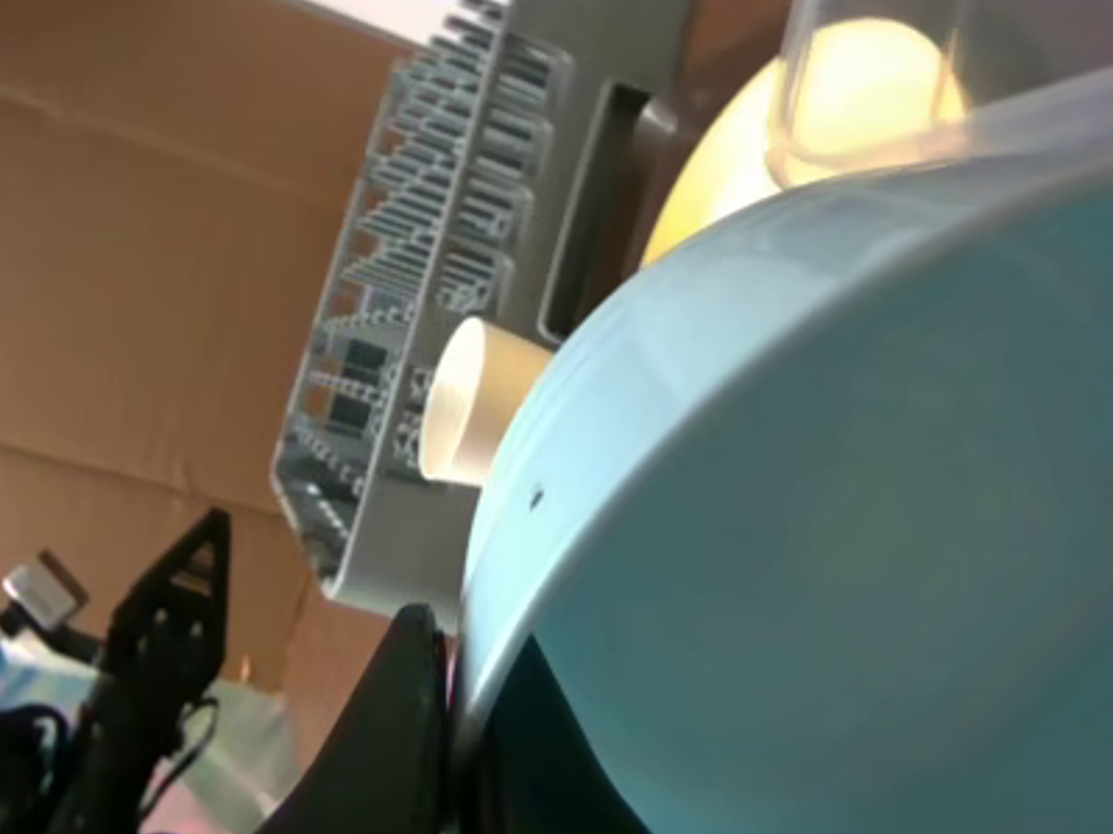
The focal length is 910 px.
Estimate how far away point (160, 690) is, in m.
0.51
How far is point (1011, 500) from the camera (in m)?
0.12
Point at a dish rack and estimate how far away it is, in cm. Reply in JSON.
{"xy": [514, 101], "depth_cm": 49.5}
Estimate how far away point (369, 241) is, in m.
0.96
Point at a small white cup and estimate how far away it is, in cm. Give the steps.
Pixel: (489, 369)
Edges: (435, 477), (507, 332)
Span in the image = √((507 - 435)² + (477 - 332)²) = 162 px
True span ≈ 7.3 cm
Distance from the camera = focal length · true span / span in the image = 910 · 7.3 / 162 = 41.0 cm
